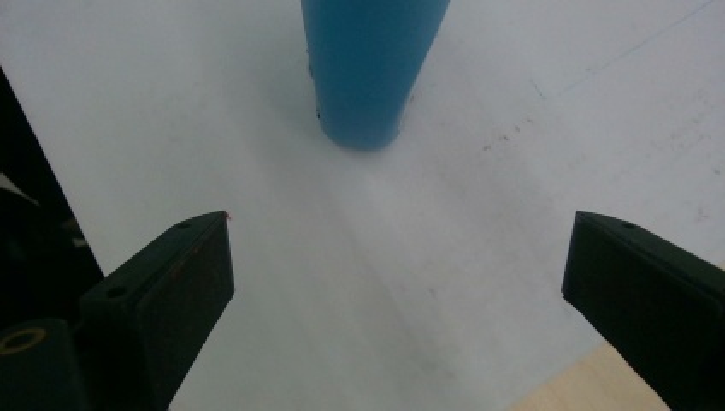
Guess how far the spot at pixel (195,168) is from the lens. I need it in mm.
196 millimetres.
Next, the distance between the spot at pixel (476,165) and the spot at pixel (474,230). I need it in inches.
Straight line: 1.4 inches.
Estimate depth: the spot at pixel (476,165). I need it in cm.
It's 20.1 centimetres away.
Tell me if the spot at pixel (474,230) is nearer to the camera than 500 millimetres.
yes
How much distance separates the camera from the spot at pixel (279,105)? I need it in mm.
Its depth is about 203 millimetres.
